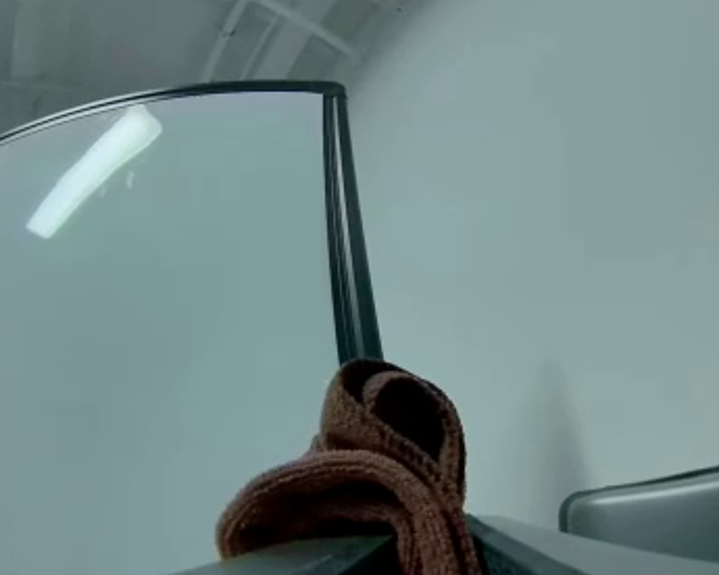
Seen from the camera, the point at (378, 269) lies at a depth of 32 inches.
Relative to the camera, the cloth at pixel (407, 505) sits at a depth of 3 inches.
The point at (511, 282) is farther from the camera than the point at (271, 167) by 9 inches.
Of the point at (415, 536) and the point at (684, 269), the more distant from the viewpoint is the point at (684, 269).
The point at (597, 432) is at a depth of 11 inches.
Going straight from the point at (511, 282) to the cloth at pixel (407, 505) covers 18 inches.
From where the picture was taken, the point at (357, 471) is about 3 inches away.
